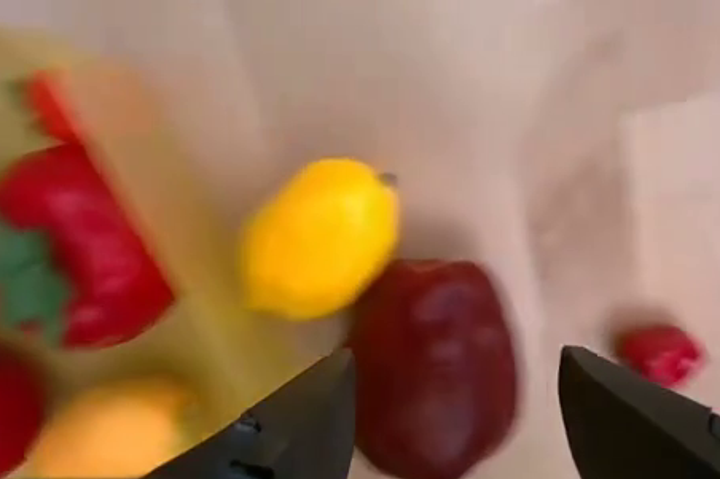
**Question:** The dark red fruit @ (435, 374) is not as close as the yellow lemon to which side edge of the photo, right or left?
**Answer:** left

**Question:** For a viewer looking at a mirror reflection of this photo, which item sits on the left-hand side, the dark red fruit @ (435, 374) or the yellow lemon?
**Answer:** the dark red fruit

